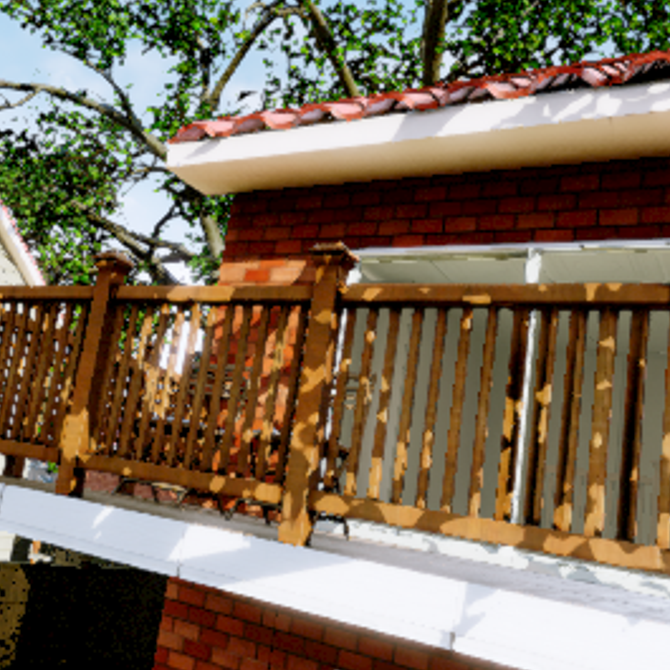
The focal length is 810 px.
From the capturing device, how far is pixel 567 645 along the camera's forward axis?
2417mm

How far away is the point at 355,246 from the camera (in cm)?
646

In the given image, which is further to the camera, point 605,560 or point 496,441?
point 496,441

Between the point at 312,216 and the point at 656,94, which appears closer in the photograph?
the point at 656,94

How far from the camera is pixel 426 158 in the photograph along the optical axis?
604 cm

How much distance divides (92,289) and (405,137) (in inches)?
116

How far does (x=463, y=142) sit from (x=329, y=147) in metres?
0.93

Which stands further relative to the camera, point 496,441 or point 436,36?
point 436,36

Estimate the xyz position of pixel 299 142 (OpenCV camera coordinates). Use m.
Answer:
(-0.30, -1.45, 6.15)

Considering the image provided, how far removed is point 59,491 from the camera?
333 centimetres

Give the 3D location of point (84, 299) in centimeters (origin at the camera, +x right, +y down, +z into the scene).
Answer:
(-116, -17, 356)

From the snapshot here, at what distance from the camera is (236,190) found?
7.02 metres

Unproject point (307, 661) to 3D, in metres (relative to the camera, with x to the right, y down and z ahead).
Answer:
(-0.24, 2.28, 5.79)

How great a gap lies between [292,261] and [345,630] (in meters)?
2.82

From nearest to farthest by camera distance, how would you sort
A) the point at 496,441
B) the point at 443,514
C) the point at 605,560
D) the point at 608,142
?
1. the point at 605,560
2. the point at 443,514
3. the point at 608,142
4. the point at 496,441

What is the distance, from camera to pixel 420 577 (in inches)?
103

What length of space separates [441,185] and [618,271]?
2809 mm

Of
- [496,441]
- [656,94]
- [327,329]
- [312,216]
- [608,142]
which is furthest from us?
[496,441]

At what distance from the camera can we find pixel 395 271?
9172 mm

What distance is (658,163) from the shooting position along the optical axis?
573cm

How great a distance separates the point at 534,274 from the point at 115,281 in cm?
324

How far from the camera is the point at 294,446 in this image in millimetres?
2949

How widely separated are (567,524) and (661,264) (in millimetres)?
5993
